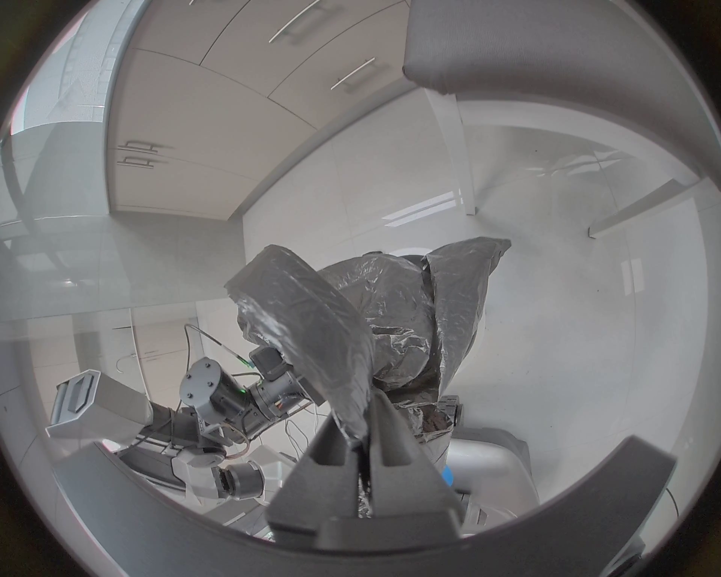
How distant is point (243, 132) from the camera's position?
477 mm

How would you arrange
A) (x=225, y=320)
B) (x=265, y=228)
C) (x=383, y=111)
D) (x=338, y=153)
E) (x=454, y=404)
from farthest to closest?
(x=225, y=320)
(x=265, y=228)
(x=338, y=153)
(x=383, y=111)
(x=454, y=404)

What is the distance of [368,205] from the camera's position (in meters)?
0.618

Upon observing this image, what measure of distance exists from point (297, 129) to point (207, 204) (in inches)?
24.19

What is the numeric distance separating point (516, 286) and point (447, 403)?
35.2cm

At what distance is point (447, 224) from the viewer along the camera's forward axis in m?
0.494

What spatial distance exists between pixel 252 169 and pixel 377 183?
0.541 meters

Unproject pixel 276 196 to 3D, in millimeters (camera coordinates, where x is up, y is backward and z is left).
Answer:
(473, -882, 422)

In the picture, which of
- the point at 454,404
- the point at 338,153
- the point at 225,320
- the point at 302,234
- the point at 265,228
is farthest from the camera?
the point at 225,320

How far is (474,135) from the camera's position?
1.356 feet

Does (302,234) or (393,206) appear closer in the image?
(393,206)

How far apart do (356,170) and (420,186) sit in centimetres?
24.8

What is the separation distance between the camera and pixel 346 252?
2.230 ft

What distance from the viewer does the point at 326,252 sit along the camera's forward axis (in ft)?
2.383

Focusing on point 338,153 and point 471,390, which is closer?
point 471,390

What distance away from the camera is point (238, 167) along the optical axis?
0.633m

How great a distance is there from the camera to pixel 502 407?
432 millimetres

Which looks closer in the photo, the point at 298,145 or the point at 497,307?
the point at 497,307

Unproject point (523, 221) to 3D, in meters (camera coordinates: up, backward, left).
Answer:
(0.173, -0.386, -0.413)

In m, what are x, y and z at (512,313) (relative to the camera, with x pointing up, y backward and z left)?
(-0.062, -0.423, -0.395)

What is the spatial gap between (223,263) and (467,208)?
1169 millimetres

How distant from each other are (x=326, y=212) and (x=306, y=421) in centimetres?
101.3

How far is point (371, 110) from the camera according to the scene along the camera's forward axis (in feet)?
1.868
